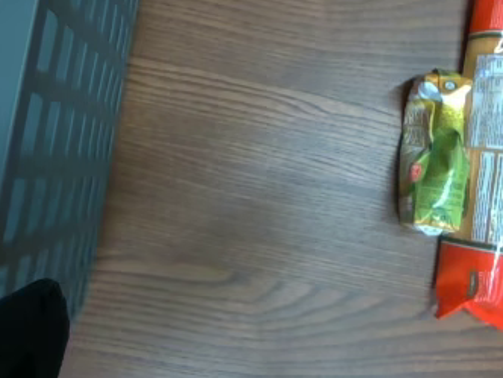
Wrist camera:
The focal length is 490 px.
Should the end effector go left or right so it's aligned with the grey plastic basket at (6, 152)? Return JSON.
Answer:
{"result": "left"}
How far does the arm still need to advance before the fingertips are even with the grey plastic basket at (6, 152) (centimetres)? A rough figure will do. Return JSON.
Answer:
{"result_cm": 9}
